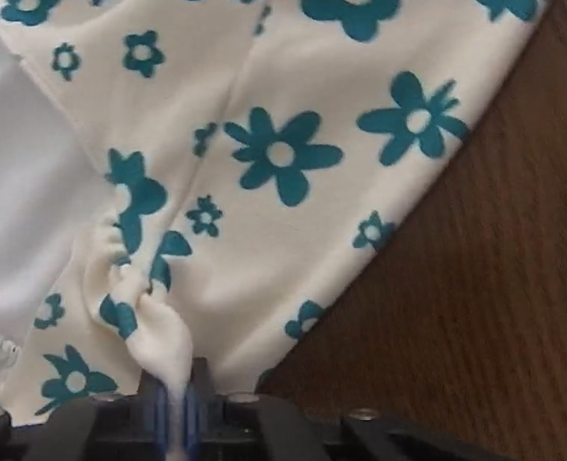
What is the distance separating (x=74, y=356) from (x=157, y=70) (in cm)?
8.5

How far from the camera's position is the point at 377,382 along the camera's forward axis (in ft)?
0.454

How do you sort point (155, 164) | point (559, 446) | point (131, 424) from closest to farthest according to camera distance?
point (131, 424) → point (559, 446) → point (155, 164)

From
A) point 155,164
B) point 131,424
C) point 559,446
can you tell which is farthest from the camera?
point 155,164

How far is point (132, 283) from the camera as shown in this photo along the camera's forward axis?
13.9cm

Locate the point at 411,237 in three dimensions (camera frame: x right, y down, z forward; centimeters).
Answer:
(3.3, 0.2, 14.0)

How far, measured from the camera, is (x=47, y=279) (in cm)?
15.7

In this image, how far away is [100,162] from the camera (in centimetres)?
15.4

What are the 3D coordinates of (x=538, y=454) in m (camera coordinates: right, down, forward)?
(0.068, 0.056, 0.124)

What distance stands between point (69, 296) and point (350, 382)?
0.265 feet

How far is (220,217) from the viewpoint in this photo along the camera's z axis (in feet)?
0.473

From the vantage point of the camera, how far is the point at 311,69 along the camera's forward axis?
0.455 ft

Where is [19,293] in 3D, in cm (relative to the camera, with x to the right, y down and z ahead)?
(-8.2, 2.0, 15.9)

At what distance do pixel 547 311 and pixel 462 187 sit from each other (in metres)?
0.038

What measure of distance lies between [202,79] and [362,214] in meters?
0.056

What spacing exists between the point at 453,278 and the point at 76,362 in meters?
0.105

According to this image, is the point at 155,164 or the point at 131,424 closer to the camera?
the point at 131,424

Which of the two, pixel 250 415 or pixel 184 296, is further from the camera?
pixel 184 296

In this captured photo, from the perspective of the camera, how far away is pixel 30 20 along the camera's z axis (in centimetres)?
16.1

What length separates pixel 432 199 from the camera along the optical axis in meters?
0.139

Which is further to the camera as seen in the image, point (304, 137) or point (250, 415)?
point (304, 137)

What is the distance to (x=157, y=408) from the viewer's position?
101mm

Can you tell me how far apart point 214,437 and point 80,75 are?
0.372 ft
